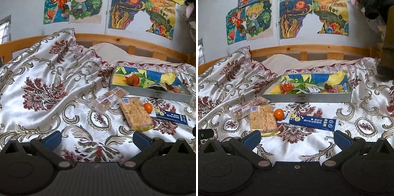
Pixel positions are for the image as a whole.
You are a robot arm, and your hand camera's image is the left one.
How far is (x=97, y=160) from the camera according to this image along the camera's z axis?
0.515ft

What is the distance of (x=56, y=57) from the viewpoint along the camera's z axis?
0.425 metres

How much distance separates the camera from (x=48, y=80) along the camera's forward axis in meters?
0.358

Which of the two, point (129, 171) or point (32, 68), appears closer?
point (129, 171)

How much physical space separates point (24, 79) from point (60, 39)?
0.356 metres

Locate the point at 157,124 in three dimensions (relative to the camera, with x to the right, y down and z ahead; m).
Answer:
(0.171, 0.073, 0.279)

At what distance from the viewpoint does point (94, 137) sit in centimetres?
21.6

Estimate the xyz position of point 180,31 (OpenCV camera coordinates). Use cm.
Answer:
(66.2, -55.1, 59.7)

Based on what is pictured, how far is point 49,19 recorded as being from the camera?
0.705m

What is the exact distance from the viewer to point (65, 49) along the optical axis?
541 mm

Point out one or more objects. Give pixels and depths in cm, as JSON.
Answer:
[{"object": "floral satin bedspread", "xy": [43, 84], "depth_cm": 33.3}, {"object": "small orange fruit", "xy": [147, 107], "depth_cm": 30.6}, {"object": "grey tray", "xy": [150, 92], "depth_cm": 36.9}, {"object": "long blue box", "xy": [172, 117], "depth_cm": 29.9}, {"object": "crumbly rice-crisp bar", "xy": [136, 114], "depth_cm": 27.8}]

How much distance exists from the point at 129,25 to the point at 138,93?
0.607 metres

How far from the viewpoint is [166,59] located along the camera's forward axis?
697 millimetres

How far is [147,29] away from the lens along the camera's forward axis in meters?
0.667

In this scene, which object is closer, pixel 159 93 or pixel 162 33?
pixel 159 93

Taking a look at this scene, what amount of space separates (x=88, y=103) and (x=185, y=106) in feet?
1.190

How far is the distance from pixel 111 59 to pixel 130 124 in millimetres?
502

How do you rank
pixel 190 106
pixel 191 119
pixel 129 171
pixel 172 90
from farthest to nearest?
1. pixel 172 90
2. pixel 190 106
3. pixel 191 119
4. pixel 129 171
